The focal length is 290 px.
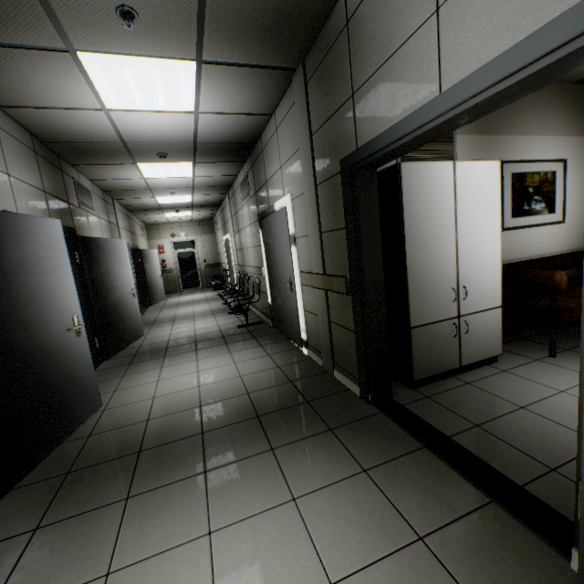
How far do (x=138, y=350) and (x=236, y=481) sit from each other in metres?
4.07

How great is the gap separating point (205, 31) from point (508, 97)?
7.56ft

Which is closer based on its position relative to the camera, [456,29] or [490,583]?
[490,583]

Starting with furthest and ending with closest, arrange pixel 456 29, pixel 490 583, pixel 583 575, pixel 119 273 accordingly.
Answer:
pixel 119 273 > pixel 456 29 > pixel 490 583 > pixel 583 575

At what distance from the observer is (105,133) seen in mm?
3906

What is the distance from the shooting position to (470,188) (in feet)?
9.18

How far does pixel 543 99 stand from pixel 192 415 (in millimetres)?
5854

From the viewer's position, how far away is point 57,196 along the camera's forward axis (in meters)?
4.17

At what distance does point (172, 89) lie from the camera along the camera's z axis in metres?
3.09

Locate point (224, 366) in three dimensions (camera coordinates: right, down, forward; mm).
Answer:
(-928, 1029, 4039)

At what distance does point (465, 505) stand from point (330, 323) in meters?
1.92

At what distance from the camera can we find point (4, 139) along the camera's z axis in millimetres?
3082

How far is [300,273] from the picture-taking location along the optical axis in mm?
3787

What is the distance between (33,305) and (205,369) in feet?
6.79

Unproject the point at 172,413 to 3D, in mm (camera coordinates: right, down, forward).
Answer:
(-1200, 1228, 2943)

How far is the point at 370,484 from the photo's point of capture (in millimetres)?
1816

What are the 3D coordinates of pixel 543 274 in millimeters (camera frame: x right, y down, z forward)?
(2664, -189, 3094)

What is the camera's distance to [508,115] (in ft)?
12.3

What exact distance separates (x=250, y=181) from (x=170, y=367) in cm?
374

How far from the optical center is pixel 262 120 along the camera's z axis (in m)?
4.07

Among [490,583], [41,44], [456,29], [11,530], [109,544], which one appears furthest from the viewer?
[41,44]

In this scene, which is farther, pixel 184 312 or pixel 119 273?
pixel 184 312

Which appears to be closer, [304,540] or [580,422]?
[580,422]
